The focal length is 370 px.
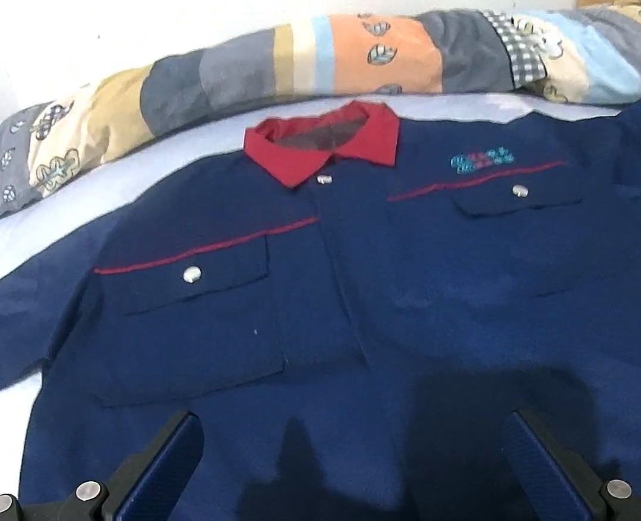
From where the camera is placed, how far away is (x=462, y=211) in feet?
0.813

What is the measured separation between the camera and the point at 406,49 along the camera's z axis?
1.627ft

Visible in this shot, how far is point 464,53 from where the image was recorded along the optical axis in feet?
1.583

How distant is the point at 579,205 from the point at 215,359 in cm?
28.8

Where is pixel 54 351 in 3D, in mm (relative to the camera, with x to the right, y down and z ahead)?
(-202, 60, 216)

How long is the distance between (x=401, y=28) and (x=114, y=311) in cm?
57.3

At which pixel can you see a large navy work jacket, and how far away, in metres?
[407,317], 0.191 metres

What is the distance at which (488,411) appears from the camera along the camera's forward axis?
0.469 feet

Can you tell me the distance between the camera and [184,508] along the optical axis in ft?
0.440

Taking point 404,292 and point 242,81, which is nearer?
point 404,292

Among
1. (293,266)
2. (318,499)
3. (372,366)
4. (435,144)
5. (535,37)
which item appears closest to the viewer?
(318,499)

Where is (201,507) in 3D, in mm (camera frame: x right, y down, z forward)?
(-58, 110, 134)

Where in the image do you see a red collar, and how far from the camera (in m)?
(324, 145), 0.377 m

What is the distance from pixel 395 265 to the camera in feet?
0.726

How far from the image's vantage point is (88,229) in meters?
0.363

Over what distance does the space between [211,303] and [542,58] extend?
2.007ft

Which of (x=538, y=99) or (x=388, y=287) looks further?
(x=538, y=99)

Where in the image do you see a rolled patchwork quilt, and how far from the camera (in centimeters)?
[288,62], 50.7 centimeters

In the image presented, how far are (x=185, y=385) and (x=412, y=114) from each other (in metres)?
0.442

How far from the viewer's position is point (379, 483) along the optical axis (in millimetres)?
131
